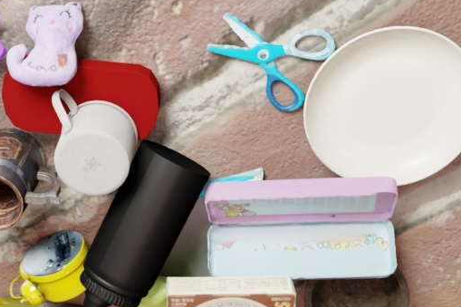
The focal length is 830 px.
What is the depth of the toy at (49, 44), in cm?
87.2
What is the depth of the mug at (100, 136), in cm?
88.6
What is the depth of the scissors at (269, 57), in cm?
89.6
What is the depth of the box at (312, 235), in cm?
93.4
